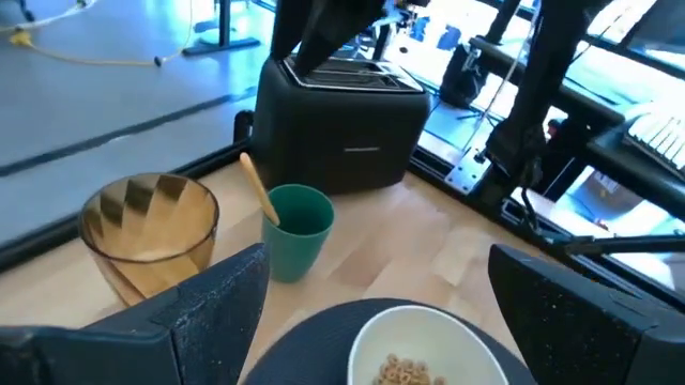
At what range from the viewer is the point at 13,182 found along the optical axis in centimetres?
140.6

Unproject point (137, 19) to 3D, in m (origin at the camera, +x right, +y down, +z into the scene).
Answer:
(-1.687, -1.431, 2.776)

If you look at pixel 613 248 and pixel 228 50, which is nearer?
pixel 613 248

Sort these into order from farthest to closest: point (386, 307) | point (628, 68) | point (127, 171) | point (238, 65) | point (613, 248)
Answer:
1. point (238, 65)
2. point (127, 171)
3. point (628, 68)
4. point (613, 248)
5. point (386, 307)

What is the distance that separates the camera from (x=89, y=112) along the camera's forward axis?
6.028 ft

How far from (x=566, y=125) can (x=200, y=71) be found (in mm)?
2379

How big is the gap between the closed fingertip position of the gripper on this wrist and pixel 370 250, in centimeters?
38.9

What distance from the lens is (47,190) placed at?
1.416 m

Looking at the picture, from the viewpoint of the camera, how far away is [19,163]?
1482 mm

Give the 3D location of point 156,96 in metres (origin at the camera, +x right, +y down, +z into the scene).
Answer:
(-1.156, -0.609, 2.103)

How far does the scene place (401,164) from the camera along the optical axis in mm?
555

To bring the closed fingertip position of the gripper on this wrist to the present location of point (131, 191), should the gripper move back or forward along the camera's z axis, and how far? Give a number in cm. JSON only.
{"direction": "forward", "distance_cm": 15.9}

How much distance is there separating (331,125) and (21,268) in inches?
14.38

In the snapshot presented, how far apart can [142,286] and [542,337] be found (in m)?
0.253

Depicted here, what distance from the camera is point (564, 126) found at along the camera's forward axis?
34.22 inches

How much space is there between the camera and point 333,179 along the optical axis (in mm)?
513

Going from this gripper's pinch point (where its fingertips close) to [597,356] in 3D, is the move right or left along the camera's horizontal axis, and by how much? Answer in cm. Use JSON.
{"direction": "right", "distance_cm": 3.8}

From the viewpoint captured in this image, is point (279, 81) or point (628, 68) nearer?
point (279, 81)

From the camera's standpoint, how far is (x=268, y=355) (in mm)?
348

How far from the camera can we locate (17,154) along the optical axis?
1514 mm

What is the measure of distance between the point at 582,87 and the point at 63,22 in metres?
3.181

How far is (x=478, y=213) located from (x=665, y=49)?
585 millimetres

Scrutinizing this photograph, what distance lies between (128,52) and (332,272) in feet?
8.749

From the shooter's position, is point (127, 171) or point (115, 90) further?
point (115, 90)

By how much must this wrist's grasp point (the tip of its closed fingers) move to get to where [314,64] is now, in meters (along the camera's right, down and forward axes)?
(-0.035, -0.121, 0.159)

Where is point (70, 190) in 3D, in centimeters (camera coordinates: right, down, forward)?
(-116.1, -2.2, 144.3)

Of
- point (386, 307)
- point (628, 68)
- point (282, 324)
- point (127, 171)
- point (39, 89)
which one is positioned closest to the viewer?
point (282, 324)
